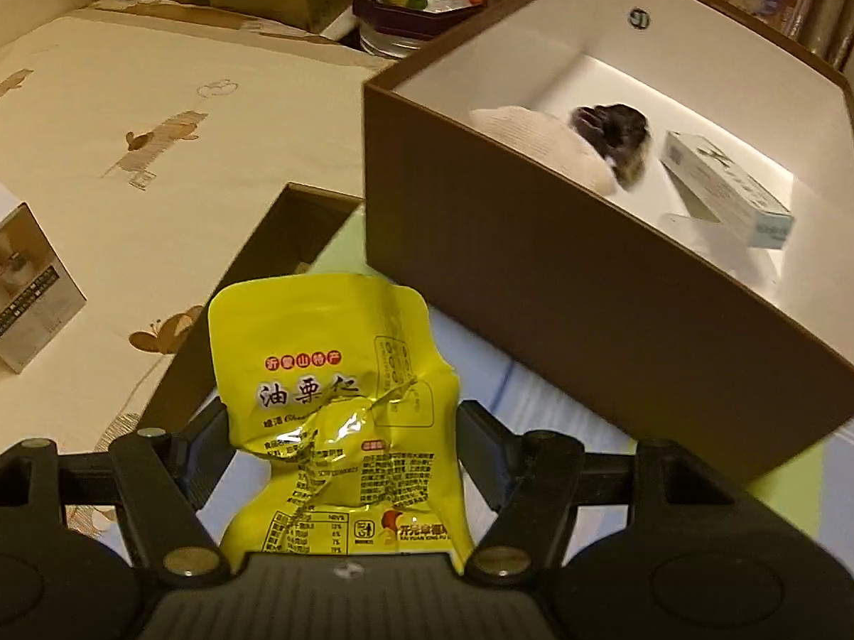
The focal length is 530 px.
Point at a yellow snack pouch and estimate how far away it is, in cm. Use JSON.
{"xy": [331, 373], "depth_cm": 12.5}
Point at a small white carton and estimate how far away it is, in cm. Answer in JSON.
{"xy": [717, 181], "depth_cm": 27.5}
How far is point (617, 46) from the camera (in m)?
0.407
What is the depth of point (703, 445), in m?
0.192
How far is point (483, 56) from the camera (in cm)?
27.0
